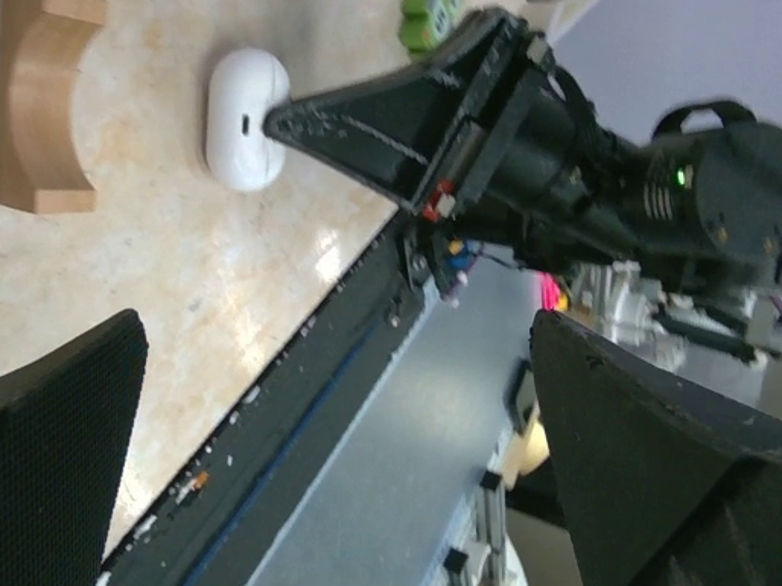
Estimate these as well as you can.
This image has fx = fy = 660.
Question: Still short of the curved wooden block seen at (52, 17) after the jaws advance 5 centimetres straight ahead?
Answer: yes

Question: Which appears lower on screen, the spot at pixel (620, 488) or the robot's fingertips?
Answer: the spot at pixel (620, 488)

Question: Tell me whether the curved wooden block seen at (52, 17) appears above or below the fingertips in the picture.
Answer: above

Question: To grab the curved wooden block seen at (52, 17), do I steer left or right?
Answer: left

